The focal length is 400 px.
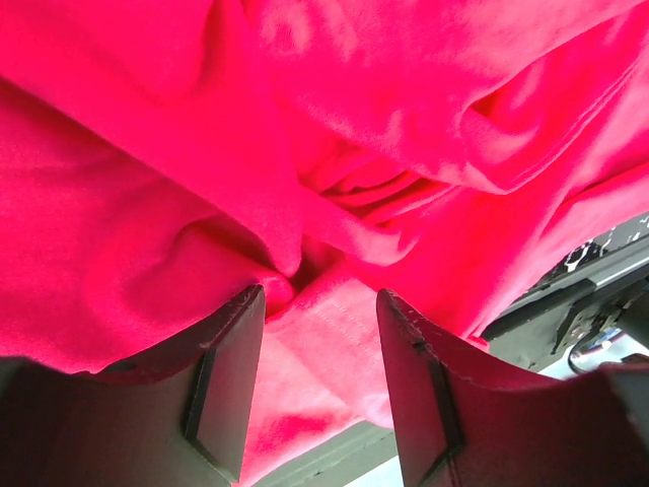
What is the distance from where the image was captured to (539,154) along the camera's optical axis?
6.01 inches

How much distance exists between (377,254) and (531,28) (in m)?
0.09

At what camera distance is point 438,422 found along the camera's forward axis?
0.08m

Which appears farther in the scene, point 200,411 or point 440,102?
point 440,102

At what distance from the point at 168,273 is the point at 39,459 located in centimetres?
10.1

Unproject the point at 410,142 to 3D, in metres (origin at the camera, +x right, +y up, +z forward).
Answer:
(0.027, 0.033, 0.125)

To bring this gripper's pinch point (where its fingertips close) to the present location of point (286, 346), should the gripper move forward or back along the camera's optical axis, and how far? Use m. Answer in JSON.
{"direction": "forward", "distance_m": 0.019}

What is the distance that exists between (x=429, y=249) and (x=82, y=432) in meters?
0.15

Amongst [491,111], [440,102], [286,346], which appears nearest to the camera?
[440,102]

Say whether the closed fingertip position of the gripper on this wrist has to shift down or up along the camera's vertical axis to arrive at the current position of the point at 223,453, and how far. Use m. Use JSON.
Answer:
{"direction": "down", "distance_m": 0.029}

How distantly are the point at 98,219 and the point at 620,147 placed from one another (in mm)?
279

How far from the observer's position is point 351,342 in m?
0.17

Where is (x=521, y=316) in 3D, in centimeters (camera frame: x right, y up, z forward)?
(16.9, -5.9, 33.9)

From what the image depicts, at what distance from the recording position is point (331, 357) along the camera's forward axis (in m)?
0.17

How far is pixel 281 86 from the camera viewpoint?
0.369ft

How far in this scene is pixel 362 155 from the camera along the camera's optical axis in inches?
5.42

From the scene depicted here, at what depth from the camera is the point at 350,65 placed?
0.12 meters

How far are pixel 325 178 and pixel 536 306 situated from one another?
0.29 meters

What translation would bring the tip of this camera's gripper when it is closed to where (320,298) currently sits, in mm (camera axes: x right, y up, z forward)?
(0, 0, 2)

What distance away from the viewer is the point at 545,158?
0.15 metres

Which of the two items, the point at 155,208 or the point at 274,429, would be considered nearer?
the point at 155,208

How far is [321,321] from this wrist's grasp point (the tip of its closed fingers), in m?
0.01

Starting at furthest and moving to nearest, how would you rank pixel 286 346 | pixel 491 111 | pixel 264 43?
1. pixel 286 346
2. pixel 491 111
3. pixel 264 43

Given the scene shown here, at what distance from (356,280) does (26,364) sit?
123mm

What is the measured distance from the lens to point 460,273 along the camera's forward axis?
0.594 feet

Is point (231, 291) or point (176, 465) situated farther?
point (231, 291)

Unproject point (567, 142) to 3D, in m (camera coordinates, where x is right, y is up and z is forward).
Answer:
(0.096, 0.042, 0.156)
